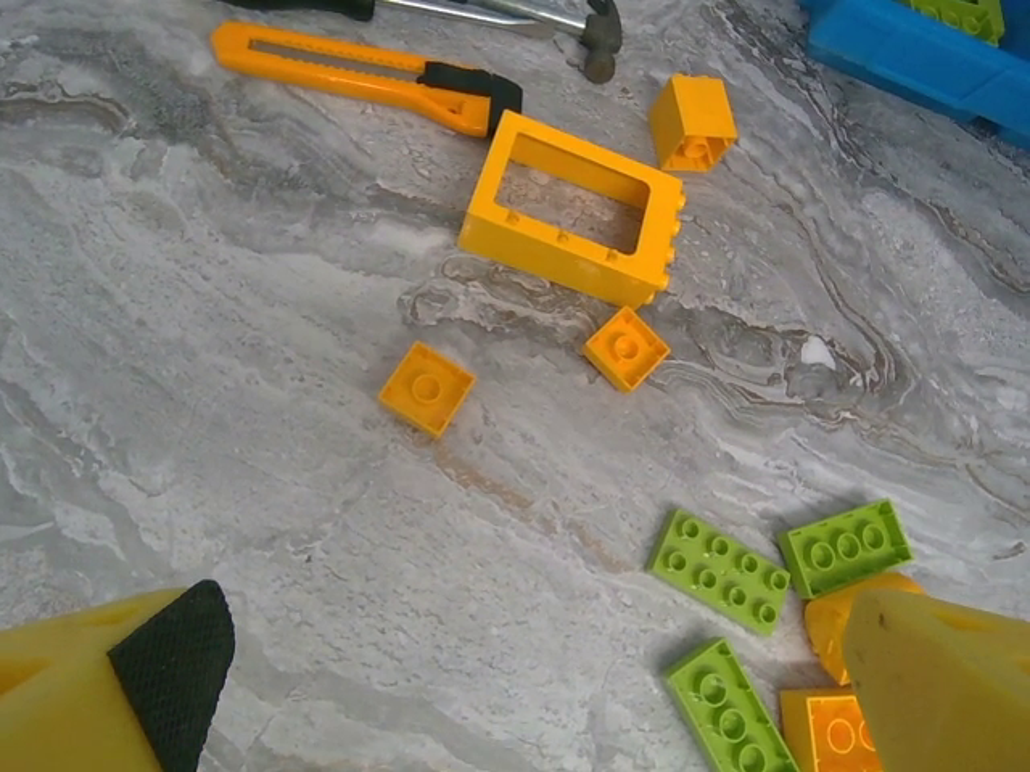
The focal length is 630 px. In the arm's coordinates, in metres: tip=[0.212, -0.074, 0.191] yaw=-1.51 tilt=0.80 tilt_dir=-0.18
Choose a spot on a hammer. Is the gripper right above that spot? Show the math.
Hammer: pixel (599, 32)
Spot straight below the gripper: (423, 609)
Error right in the image ~ 0.080 m
Error up in the image ~ 0.310 m
Image right, in the arm's axes = (cos(yaw), sin(yaw)) = (cos(-1.51), sin(-1.51)) = (0.061, -0.998)
Image up, in the arm's axes = (-sin(yaw), cos(yaw)) = (0.998, 0.061)
Move = error right * image right + error up * image up = 0.080 * (0.061, -0.998) + 0.310 * (0.998, 0.061) = (0.314, -0.061) m
Target = tip + move = (0.212, -0.074) + (0.314, -0.061) = (0.526, -0.135) m
Distance to move = sqrt(0.314**2 + (-0.061)**2) = 0.320 m
Lined up (within 0.02 m)? 0.320 >= 0.02, so no
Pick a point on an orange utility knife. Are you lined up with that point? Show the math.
Orange utility knife: pixel (467, 100)
Spot straight below the gripper: (423, 609)
Error right in the image ~ 0.007 m
Error up in the image ~ 0.247 m
Image right, in the arm's axes = (cos(yaw), sin(yaw)) = (cos(-1.51), sin(-1.51)) = (0.061, -0.998)
Image up, in the arm's axes = (-sin(yaw), cos(yaw)) = (0.998, 0.061)
Move = error right * image right + error up * image up = 0.007 * (0.061, -0.998) + 0.247 * (0.998, 0.061) = (0.247, 0.008) m
Target = tip + move = (0.212, -0.074) + (0.247, 0.008) = (0.459, -0.066) m
Distance to move = sqrt(0.247**2 + 0.008**2) = 0.247 m
Lined up (within 0.02 m)? 0.247 >= 0.02, so no
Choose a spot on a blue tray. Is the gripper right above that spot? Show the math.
Blue tray: pixel (877, 41)
Spot straight below the gripper: (423, 609)
Error right in the image ~ 0.248 m
Error up in the image ~ 0.322 m
Image right, in the arm's axes = (cos(yaw), sin(yaw)) = (cos(-1.51), sin(-1.51)) = (0.061, -0.998)
Image up, in the arm's axes = (-sin(yaw), cos(yaw)) = (0.998, 0.061)
Move = error right * image right + error up * image up = 0.248 * (0.061, -0.998) + 0.322 * (0.998, 0.061) = (0.336, -0.228) m
Target = tip + move = (0.212, -0.074) + (0.336, -0.228) = (0.548, -0.302) m
Distance to move = sqrt(0.336**2 + (-0.228)**2) = 0.406 m
Lined up (within 0.02 m)? 0.406 >= 0.02, so no
